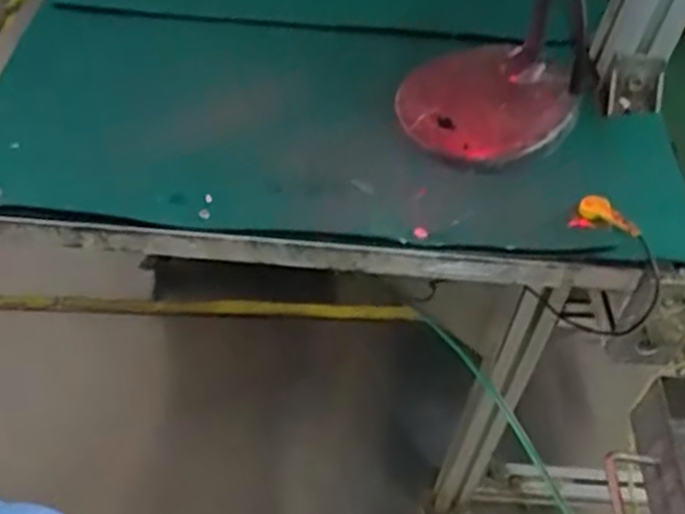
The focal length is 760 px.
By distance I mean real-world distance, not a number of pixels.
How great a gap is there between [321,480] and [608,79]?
36.37 inches

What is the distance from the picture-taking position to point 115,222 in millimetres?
428

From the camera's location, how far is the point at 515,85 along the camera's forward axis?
0.530m

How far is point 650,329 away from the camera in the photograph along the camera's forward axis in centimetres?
47.2

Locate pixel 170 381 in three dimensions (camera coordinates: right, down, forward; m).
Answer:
(-0.308, 0.222, 1.344)

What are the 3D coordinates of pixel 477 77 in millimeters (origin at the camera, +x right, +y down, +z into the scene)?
(92, -123, 535)

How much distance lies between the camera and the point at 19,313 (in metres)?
1.323

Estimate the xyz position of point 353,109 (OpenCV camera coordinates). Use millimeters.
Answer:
(7, -106, 556)

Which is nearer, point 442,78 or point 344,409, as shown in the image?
point 442,78

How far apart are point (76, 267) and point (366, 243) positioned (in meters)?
1.001

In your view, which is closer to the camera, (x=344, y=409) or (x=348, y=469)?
(x=348, y=469)

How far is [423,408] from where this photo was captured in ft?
4.237

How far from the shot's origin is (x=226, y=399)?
1.346 meters

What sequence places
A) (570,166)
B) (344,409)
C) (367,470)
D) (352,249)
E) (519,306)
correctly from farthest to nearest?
(344,409) > (367,470) > (519,306) > (570,166) > (352,249)

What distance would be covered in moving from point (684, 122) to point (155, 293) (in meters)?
0.999

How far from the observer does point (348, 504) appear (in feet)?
4.140

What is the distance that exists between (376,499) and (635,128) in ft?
2.921

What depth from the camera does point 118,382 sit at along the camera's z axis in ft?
4.400

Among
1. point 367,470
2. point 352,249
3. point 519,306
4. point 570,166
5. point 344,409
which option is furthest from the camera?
point 344,409

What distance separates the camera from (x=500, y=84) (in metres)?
0.534

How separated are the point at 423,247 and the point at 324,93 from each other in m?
0.165

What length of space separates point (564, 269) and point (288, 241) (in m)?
0.160
